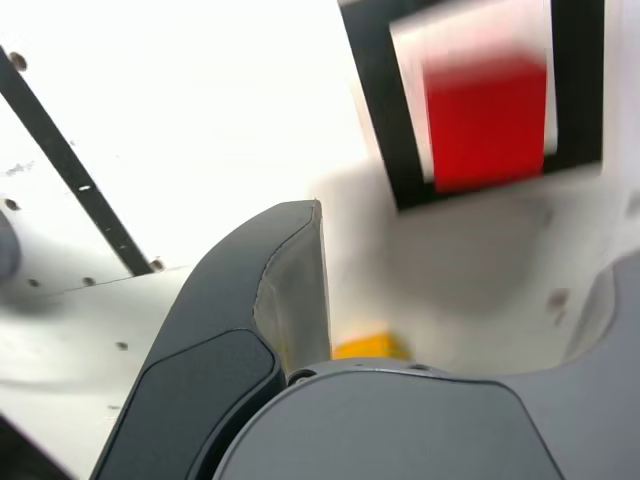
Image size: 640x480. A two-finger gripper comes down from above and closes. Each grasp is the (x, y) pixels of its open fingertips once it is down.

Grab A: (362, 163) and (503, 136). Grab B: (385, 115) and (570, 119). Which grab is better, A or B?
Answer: B

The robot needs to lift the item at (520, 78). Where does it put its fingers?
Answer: [[402, 130], [557, 100]]

